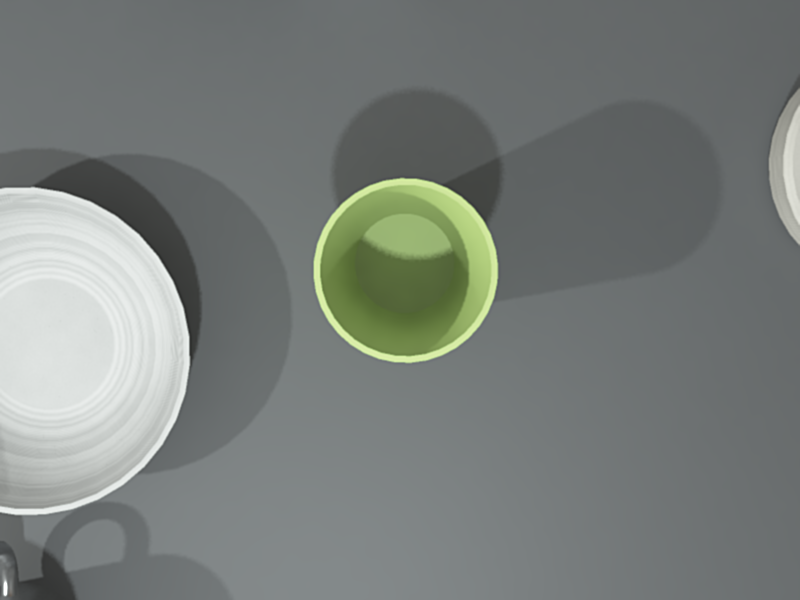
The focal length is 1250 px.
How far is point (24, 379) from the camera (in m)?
0.726
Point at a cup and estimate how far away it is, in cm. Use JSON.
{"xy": [405, 270], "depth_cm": 72.2}
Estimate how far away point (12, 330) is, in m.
0.724
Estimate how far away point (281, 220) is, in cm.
72.4
